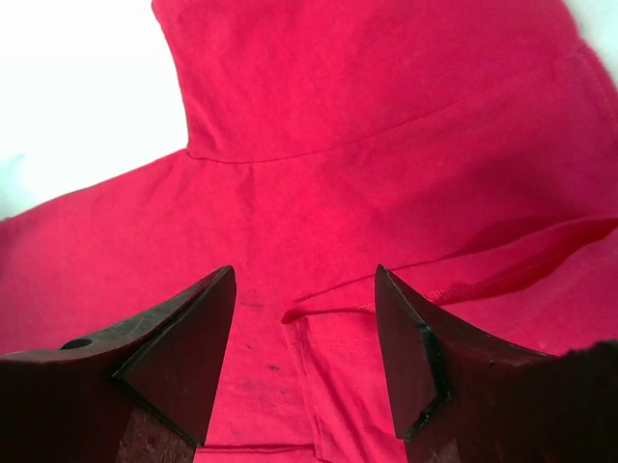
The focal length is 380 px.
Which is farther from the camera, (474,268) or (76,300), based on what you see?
(76,300)

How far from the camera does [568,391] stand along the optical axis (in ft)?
0.126

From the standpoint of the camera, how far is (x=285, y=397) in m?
0.262

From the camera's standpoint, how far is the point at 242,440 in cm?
28.3

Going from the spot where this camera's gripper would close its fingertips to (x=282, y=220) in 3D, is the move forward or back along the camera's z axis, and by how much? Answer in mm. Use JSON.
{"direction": "forward", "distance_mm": 89}

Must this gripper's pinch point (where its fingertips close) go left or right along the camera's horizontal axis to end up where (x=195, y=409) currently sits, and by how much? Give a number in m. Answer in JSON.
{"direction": "left", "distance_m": 0.027}

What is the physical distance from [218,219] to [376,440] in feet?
0.574

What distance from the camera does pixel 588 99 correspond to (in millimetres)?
170

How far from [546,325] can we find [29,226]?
1.286 feet

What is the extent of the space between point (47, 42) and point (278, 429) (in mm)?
332

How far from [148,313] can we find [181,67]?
0.647ft

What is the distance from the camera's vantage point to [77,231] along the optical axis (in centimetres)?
30.4

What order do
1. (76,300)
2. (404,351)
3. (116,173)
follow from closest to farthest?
1. (404,351)
2. (116,173)
3. (76,300)

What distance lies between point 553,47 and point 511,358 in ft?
0.551

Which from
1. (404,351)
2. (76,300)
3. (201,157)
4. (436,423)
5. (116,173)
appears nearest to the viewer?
(436,423)

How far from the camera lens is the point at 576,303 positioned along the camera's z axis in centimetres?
18.4

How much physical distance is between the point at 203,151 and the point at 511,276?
0.195m

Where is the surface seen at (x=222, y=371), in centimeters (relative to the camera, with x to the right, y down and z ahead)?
(-6.9, 10.5, 27.8)

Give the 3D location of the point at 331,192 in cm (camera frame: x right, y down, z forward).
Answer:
(0.9, -2.2, 22.3)

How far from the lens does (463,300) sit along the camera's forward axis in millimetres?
198

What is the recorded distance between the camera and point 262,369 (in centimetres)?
26.5

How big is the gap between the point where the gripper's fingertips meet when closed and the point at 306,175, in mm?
93

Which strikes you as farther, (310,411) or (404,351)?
(310,411)

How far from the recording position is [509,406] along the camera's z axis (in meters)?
0.050

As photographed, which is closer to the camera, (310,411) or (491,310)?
(491,310)

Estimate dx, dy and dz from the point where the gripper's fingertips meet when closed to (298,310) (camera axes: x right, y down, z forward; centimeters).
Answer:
(-0.6, 3.3, 9.5)

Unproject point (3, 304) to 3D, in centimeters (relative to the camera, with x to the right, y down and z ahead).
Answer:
(-29.8, 7.1, 35.7)
